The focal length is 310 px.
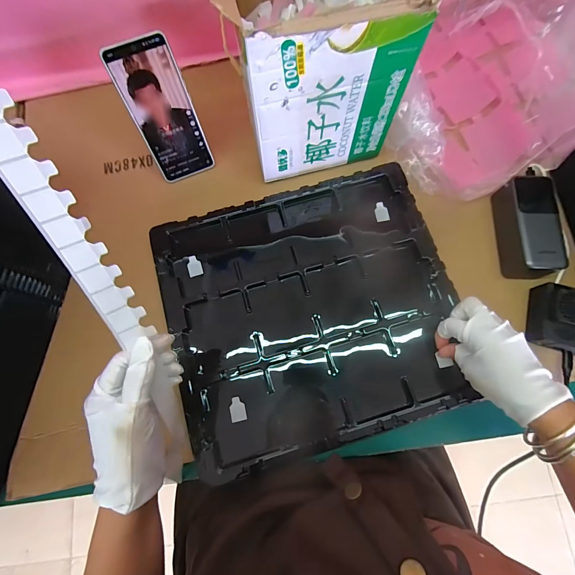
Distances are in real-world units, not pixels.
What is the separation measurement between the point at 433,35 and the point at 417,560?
70.0cm

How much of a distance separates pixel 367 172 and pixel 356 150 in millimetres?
37

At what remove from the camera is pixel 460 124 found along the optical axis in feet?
1.593

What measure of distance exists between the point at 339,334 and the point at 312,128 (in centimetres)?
26.1

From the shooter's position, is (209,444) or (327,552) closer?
(327,552)

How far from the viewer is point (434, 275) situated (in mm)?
418

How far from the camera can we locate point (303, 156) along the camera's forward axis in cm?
43.0

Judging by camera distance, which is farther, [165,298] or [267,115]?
[165,298]

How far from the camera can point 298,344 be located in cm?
40.2

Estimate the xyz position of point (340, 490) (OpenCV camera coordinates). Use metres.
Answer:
(0.048, 0.183, 0.280)

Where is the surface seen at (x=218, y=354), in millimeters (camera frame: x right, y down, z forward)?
(-113, 109, 507)

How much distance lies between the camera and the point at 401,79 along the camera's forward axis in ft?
1.128

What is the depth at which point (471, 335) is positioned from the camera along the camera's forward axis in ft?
1.129

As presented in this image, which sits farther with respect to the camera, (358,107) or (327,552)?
(358,107)

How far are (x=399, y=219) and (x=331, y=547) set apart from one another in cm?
38.2

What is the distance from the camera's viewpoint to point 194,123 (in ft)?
1.400

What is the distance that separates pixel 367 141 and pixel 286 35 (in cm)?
19.6

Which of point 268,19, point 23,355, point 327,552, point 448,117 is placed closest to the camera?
point 327,552

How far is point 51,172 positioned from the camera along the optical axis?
0.677ft

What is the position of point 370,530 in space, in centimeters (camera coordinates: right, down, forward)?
(6.4, 18.7, 23.9)

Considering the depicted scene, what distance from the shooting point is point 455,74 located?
19.30 inches

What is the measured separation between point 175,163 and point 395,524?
48.5 centimetres

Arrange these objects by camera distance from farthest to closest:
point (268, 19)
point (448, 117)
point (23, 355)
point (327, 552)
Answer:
point (448, 117), point (23, 355), point (268, 19), point (327, 552)
